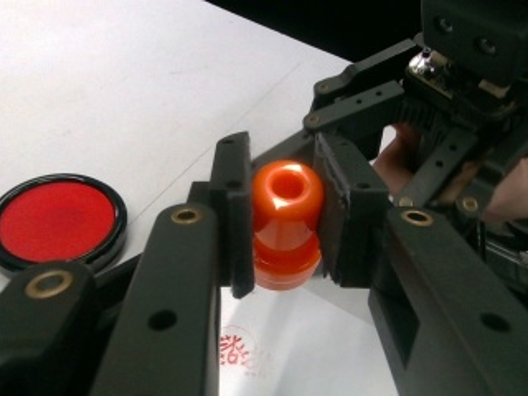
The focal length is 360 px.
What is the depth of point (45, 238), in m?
0.179
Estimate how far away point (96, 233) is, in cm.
18.8
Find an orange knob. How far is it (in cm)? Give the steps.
Pixel: (287, 185)
Edge pixels: (287, 160), (287, 289)
Size in the image = 289 - 160 = 129 px
Actual size ≈ 3.8 cm
Depth = focal length × actual size / size in the image = 360 × 3.8 / 129 = 10.6 cm
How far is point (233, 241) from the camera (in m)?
0.081
